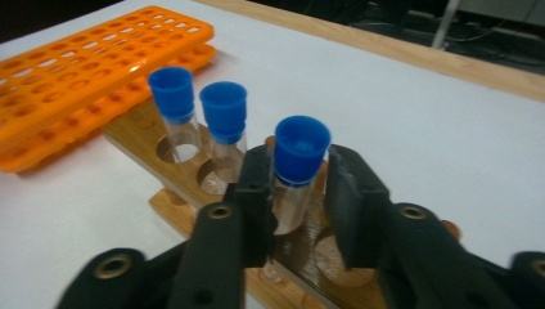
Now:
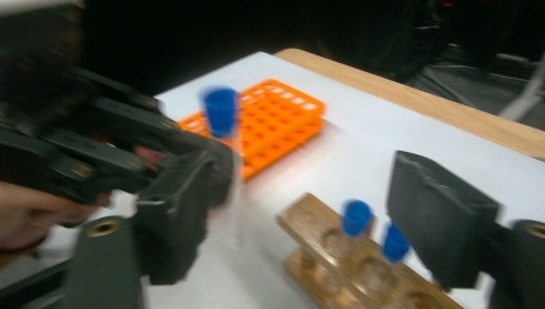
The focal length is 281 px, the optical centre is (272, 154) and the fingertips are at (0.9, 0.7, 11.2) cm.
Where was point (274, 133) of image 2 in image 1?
[142, 58]
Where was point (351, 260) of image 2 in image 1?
[191, 164]
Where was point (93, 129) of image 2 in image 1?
out of view
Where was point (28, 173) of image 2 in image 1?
out of view
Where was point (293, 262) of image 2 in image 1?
[161, 199]
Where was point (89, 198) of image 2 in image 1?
out of view
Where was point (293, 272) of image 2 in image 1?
[160, 209]
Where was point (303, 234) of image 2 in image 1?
[137, 144]
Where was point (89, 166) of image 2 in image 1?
out of view
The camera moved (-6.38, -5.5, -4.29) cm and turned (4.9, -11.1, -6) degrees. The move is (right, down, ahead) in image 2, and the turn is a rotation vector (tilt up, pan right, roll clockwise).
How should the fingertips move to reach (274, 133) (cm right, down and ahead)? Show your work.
Same point in image 1: (142, 58)
Lens distortion: small
With the camera's turn undone = (142, 58) rotated by (-4.9, 11.1, 6) degrees = (214, 80)
Parallax in x = 214 - 274 = -60 px
Pixels from centre = 214 - 272 = -58 px
Depth = (focal length · move right - pixels from centre · move ahead) / parallax = (281 · (-6.38) - (-58) · (-4.29)) / (-60) = (-1792.78 - 248.82) / (-60) = -2041.6 / (-60) = 34.0 cm
Right of the camera = (x - centre x) · depth / focal length = (274 - 272) · 34.0 / 281 = 0.2 cm
Down from the camera = (y - centre y) · depth / focal length = (133 - 154) · 34.0 / 281 = -2.5 cm
Offset = (right, down, depth) - fingertips = (0.2, -2.5, 34.0) - (0.9, 0.7, 11.2) = (-0.7, -3.2, 22.8) cm
If I closed now, would that point be between the fingertips? no
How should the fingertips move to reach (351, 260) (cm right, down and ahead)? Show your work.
Same point in image 1: (191, 164)
Lens distortion: small
With the camera's turn undone = (191, 164) rotated by (-4.9, 11.1, 6) degrees = (245, 182)
Parallax in x = 245 - 351 = -106 px
Pixels from centre = 245 - 272 = -27 px
Depth = (focal length · move right - pixels from centre · move ahead) / parallax = (281 · (-6.38) - (-27) · (-4.29)) / (-106) = (-1792.78 - 115.83) / (-106) = -1908.61 / (-106) = 18.0 cm
Right of the camera = (x - centre x) · depth / focal length = (351 - 272) · 18.0 / 281 = 5.1 cm
Down from the camera = (y - centre y) · depth / focal length = (260 - 154) · 18.0 / 281 = 6.8 cm
Offset = (right, down, depth) - fingertips = (5.1, 6.8, 18.0) - (0.9, 0.7, 11.2) = (4.2, 6.1, 6.8) cm
If I closed now, would that point be between the fingertips? no
